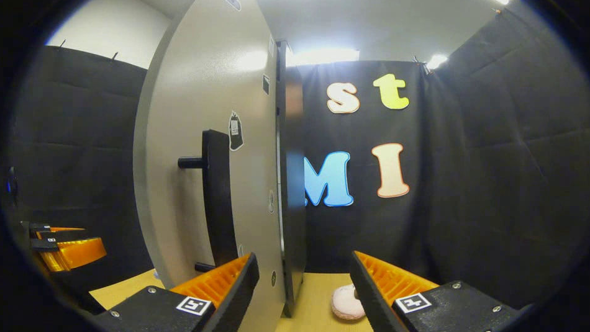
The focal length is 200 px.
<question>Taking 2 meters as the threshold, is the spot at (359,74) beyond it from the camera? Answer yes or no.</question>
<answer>no</answer>
